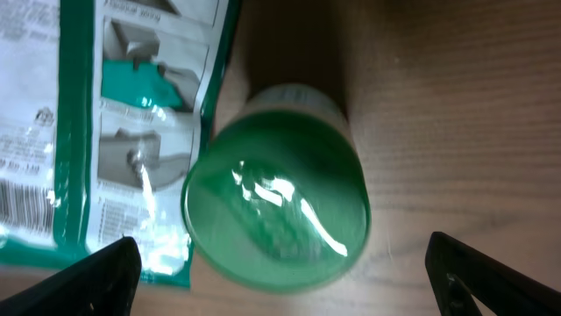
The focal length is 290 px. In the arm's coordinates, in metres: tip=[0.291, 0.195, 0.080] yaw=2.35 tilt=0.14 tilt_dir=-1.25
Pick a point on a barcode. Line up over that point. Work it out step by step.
Barcode: at (26, 206)
Where the gripper would land: (279, 252)
Gap right in the picture ≈ -0.156 m
Gap up in the picture ≈ -0.021 m (as if seen from straight overhead; perspective puts the point's pixel above the landing spot)
Picture right, in the arm's axes = (cos(yaw), sin(yaw)) = (cos(2.35), sin(2.35)) = (-0.703, 0.711)
Picture up, in the arm's axes = (-sin(yaw), cos(yaw)) = (-0.711, -0.703)
Move = gap right × picture right + gap up × picture up = -0.156 × (-0.703, 0.711) + (-0.021) × (-0.711, -0.703) = (0.125, -0.096) m
New position = tip + move = (0.291, 0.195) + (0.125, -0.096) = (0.416, 0.099) m
Length of the move = √(0.125² + (-0.096)²) = 0.158 m
Lined up already (within 0.02 m)? 0.158 ≥ 0.02, so no
